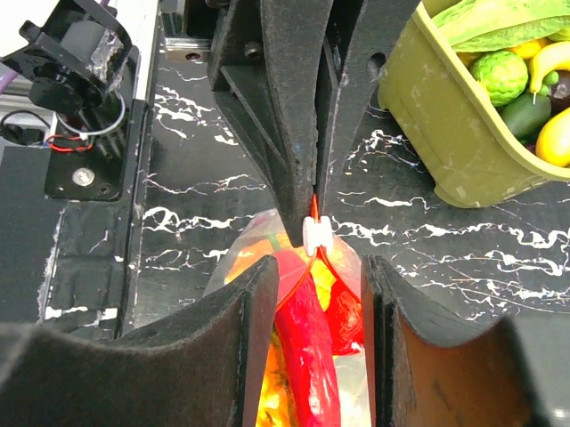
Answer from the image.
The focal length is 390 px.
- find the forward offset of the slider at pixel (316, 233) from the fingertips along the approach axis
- 0.9 cm along the approach axis.
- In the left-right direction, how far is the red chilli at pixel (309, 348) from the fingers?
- 0.8 cm to the left or so.
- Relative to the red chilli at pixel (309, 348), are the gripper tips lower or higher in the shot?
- In the shot, the gripper tips appear higher than the red chilli at pixel (309, 348).
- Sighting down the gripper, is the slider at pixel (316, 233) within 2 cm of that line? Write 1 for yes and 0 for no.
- 1
